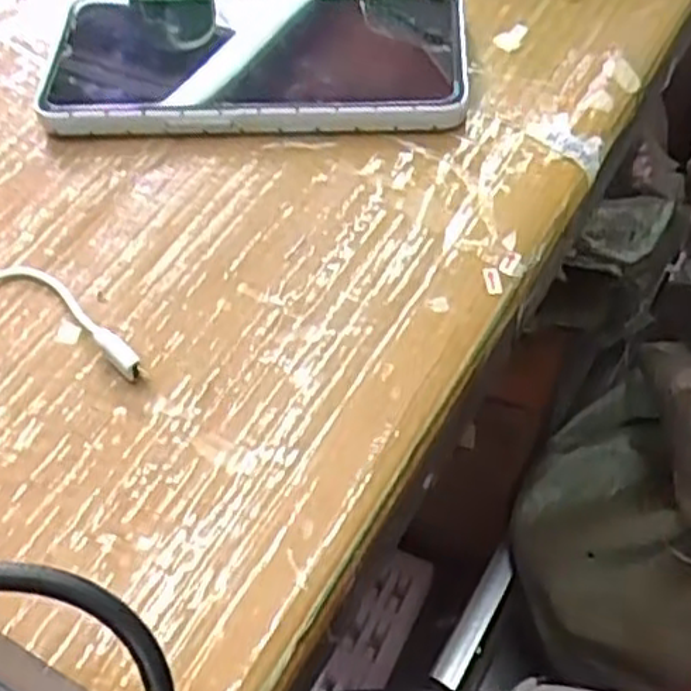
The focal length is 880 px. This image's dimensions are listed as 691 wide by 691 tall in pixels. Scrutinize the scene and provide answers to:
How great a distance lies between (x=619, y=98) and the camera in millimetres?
346

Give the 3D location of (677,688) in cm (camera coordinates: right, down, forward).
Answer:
(26.6, 27.5, 70.0)

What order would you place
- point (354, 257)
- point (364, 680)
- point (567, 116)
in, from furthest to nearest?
1. point (364, 680)
2. point (567, 116)
3. point (354, 257)

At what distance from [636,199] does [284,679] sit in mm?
641

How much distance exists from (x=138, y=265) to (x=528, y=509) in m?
0.62

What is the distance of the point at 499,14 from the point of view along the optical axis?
37.6 cm

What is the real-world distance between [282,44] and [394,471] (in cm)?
18.6

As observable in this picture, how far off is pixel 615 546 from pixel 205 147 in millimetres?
549

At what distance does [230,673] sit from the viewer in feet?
0.73

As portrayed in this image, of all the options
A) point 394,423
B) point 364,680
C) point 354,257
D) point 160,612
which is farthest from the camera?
point 364,680

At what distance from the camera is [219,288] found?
296 millimetres

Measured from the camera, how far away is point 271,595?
0.774ft

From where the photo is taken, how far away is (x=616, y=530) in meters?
0.74

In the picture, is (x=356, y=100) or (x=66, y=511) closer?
(x=66, y=511)

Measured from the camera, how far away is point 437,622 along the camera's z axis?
1.05 m

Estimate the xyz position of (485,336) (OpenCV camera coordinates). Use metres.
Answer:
(0.045, -0.003, 0.284)

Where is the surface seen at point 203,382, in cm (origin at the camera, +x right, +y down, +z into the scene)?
(-4.4, 1.2, 27.5)

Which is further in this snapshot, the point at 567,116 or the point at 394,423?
the point at 567,116

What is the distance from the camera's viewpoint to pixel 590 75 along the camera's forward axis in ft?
1.14

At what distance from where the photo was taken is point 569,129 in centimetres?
33.0

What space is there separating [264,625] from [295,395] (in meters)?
0.07

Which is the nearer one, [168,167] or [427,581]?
[168,167]

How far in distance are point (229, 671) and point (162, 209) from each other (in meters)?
0.17
